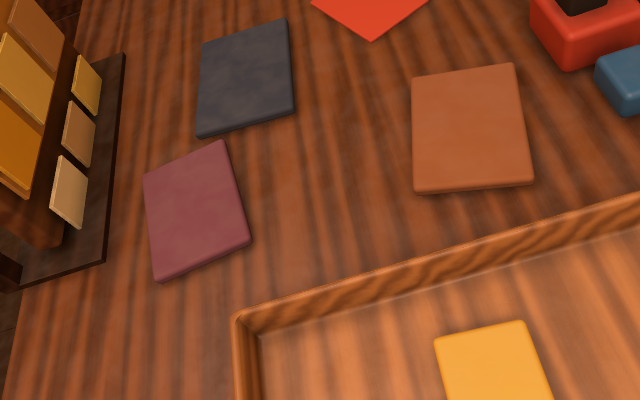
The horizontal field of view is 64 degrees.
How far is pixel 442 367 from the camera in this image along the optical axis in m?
0.589

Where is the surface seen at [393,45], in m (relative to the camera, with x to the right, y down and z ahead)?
(0.140, -0.293, 0.972)

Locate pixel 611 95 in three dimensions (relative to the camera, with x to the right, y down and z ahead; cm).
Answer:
(42.2, -15.1, 74.2)

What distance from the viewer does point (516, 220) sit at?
703 mm

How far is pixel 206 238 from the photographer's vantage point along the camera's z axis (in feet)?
2.675

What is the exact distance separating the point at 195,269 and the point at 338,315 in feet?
0.856

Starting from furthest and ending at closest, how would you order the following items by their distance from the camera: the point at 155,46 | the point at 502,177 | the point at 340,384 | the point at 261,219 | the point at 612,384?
the point at 155,46 > the point at 261,219 > the point at 502,177 > the point at 340,384 > the point at 612,384

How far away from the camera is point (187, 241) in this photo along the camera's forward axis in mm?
823

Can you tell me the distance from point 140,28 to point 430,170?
88.9 cm

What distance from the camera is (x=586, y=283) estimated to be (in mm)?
618

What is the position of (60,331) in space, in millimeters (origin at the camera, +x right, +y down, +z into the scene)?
(-418, 212, 825)

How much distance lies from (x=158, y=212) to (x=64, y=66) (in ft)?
1.450

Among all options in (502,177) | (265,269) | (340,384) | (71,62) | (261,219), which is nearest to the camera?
(340,384)

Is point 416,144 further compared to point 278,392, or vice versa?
point 416,144

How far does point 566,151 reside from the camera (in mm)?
739

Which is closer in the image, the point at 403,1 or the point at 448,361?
the point at 448,361

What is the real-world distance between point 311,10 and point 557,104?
0.567m

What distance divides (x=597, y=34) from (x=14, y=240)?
220.9 centimetres

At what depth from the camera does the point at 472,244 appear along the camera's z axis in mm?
615

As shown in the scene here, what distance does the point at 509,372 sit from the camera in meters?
0.564

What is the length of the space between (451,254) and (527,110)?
0.319 m

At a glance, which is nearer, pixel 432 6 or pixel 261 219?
pixel 261 219

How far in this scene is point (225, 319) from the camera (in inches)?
29.50
